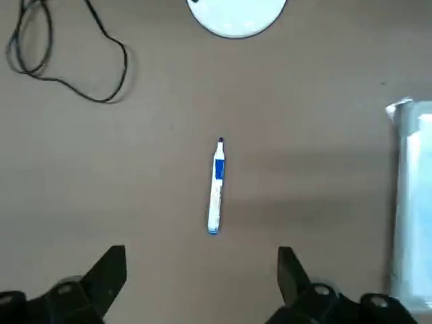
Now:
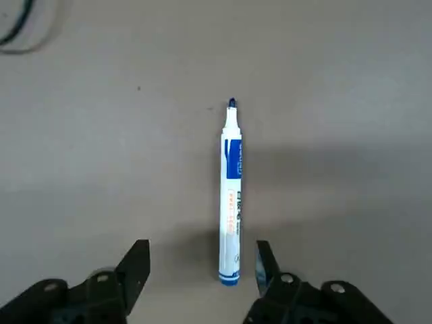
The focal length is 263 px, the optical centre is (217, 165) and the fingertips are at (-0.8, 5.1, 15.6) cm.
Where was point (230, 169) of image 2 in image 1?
[217, 174]
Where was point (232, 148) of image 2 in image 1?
[219, 163]
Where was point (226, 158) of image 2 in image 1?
[215, 168]
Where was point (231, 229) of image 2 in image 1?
[217, 203]
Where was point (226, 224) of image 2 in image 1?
[214, 200]
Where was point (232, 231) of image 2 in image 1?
[217, 204]
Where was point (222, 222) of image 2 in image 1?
[212, 199]
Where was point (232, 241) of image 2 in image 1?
[217, 209]
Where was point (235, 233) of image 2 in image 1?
[219, 205]
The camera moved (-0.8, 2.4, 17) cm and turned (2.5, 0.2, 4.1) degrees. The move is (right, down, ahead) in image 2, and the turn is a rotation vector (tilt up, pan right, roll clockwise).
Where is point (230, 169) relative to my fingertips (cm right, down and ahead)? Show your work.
In image 1: (217, 174)
Lens distortion: small, but there's too little parallax to triangulate reliably
Depth ≈ 18.4 cm
Right of the camera = (x − centre x) × depth ÷ focal length = (230 − 217) × 18.4 ÷ 263 = 0.9 cm
Down from the camera = (y − centre y) × depth ÷ focal length = (169 − 165) × 18.4 ÷ 263 = 0.3 cm
Offset = (right, down, depth) − fingertips = (0.9, 0.3, 18.4) − (-0.8, 5.1, 15.6) = (1.7, -4.8, 2.8) cm
Between the fingers? no
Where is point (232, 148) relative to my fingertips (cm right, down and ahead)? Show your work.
In image 1: (219, 163)
Lens distortion: small
Corrected for the turn = (219, 163) rotated by (-2.5, -0.2, -4.1) degrees = (218, 174)
Parallax in y = 174 − 148 = 26 px
Pixels from centre = 174 − 165 = 9 px
Depth = (focal length × move down − pixels from centre × move ahead) ÷ parallax = (263 × 2.4 − 9 × 17) ÷ 26 = (631.2 − 153) ÷ 26 = 478.2 ÷ 26 = 18.4 cm
Right of the camera = (x − centre x) × depth ÷ focal length = (232 − 217) × 18.4 ÷ 263 = 1.0 cm
Down from the camera = (y − centre y) × depth ÷ focal length = (148 − 165) × 18.4 ÷ 263 = -1.2 cm
Offset = (right, down, depth) − fingertips = (1.0, -1.2, 18.4) − (-0.8, 5.1, 15.6) = (1.8, -6.3, 2.8) cm
Between the fingers? no
